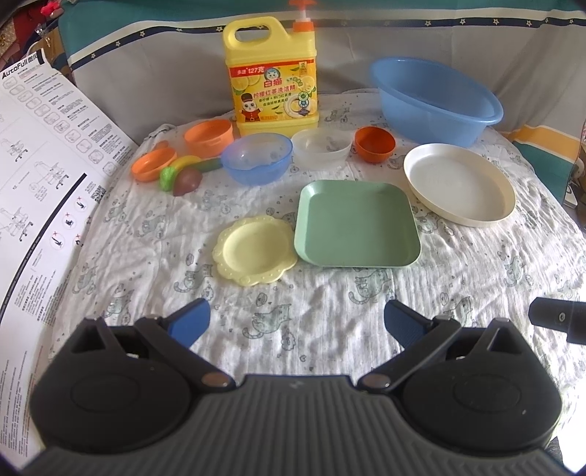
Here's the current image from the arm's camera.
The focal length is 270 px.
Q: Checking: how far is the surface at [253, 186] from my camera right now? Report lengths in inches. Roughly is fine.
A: Roughly 15 in.
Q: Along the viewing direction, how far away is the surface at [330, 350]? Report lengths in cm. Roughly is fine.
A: Roughly 23 cm.
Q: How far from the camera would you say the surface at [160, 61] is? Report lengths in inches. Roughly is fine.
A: Roughly 19 in.
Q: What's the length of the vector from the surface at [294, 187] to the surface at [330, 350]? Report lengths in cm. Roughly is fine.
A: Roughly 23 cm.
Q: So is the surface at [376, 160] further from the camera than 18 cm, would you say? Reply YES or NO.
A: YES.
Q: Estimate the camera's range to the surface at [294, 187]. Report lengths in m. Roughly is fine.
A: Roughly 0.38 m.
